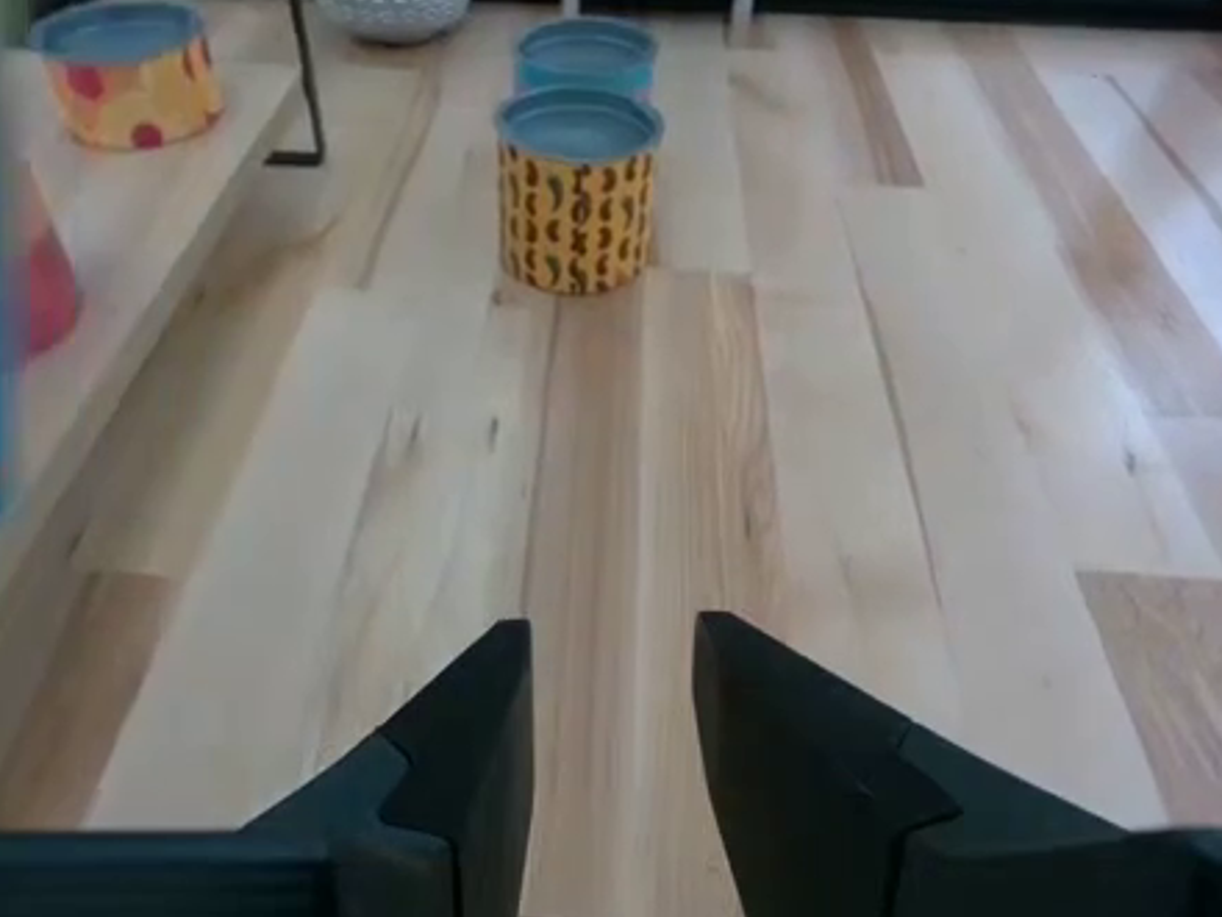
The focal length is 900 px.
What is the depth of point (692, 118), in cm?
46.6
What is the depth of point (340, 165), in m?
0.430
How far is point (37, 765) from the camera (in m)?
0.223
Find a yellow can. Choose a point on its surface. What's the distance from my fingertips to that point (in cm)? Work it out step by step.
Where the fingertips would meet: pixel (611, 657), depth: about 11.0 cm
Yellow can: pixel (579, 131), depth: about 34.1 cm
Ahead = object depth - fingertip depth = 34.1 - 11.0 = 23.1 cm
Right of the fingertips: about 0.9 cm
Down from the fingertips: about -15.9 cm
Straight-line distance = sqrt(ahead^2 + right^2 + down^2) = sqrt(23.1^2 + 0.9^2 + (-15.9)^2) = 28.1 cm
